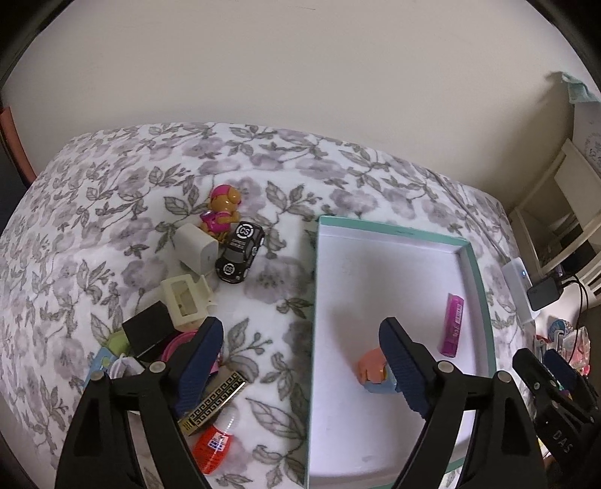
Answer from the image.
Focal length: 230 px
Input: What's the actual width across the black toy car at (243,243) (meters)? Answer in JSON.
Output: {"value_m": 0.034}
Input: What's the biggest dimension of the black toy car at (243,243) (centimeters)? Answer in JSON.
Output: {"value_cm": 6.8}
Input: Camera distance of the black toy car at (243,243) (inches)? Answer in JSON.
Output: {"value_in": 9.1}
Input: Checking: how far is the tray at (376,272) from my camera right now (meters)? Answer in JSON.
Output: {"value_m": 0.259}
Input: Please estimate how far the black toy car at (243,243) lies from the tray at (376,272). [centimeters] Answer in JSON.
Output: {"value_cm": 15.3}
